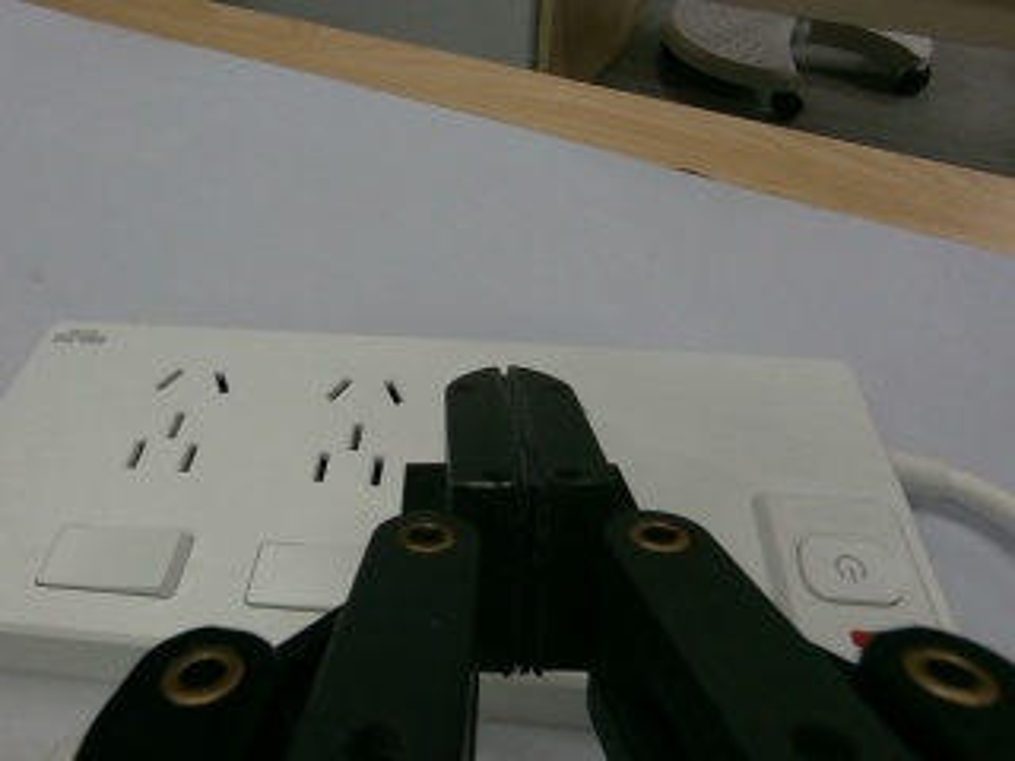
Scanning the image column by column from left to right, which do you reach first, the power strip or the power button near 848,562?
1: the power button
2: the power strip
2
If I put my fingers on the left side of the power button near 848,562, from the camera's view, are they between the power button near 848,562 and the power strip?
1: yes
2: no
1
